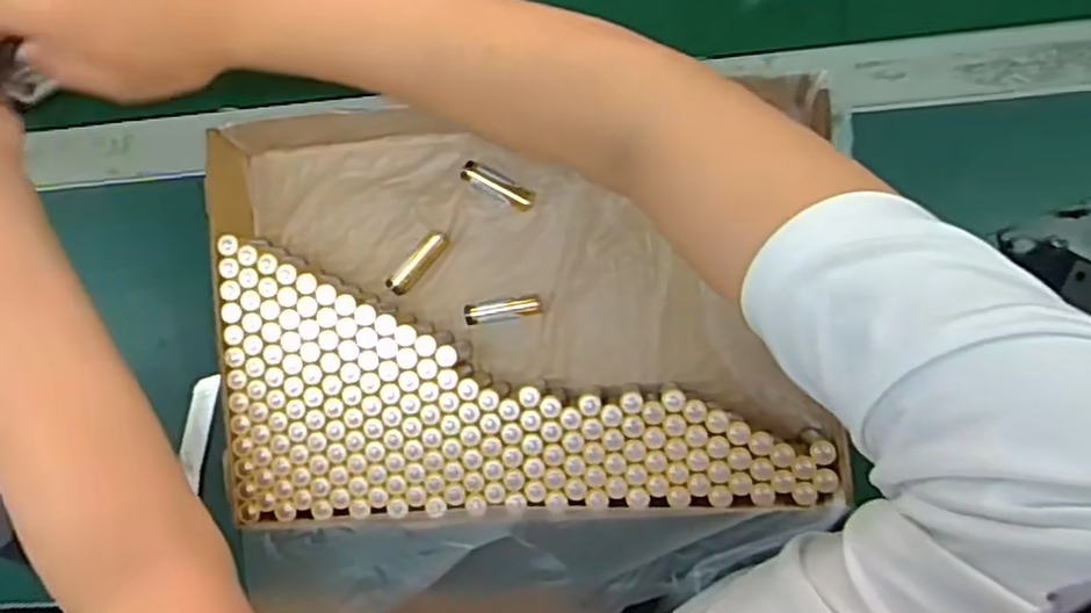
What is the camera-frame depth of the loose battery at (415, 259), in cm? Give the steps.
Edges: (444, 233), (391, 292)
True size across the line of sight: about 5.2 cm
Apparent size = sqrt((444 - 391)^2 + (292 - 233)^2) = 79 px
Focal length: about 780 px
Depth = focal length * true size / apparent size = 780 * 5.2 / 79 = 51.3 cm
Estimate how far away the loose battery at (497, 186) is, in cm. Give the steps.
Edges: (462, 166), (534, 204)
True size across the line of sight: about 5.2 cm
Apparent size = sqrt((534 - 462)^2 + (204 - 166)^2) = 81 px
Depth = focal length * true size / apparent size = 780 * 5.2 / 81 = 50.1 cm
